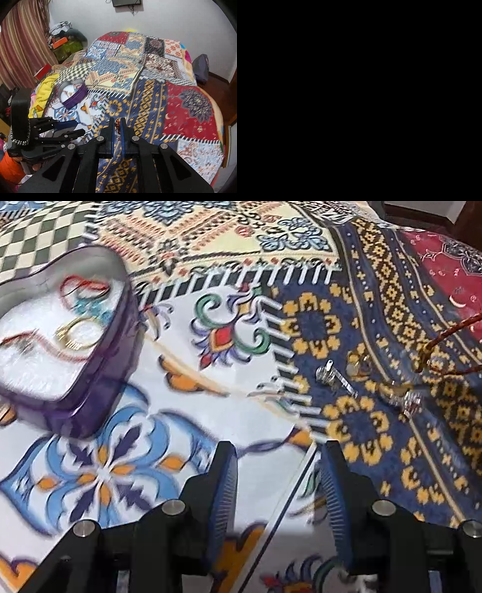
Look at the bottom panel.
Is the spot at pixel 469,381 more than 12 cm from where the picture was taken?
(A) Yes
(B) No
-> (A) Yes
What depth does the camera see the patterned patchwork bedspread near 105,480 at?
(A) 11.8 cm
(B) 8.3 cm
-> (A) 11.8 cm
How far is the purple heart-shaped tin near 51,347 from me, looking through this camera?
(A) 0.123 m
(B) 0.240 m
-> (A) 0.123 m
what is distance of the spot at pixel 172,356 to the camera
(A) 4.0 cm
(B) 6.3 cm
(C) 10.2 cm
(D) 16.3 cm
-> (D) 16.3 cm
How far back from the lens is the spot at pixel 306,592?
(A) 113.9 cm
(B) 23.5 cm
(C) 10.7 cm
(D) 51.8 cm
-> (C) 10.7 cm
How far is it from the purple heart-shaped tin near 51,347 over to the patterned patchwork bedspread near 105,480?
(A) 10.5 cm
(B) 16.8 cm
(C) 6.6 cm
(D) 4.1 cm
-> (C) 6.6 cm
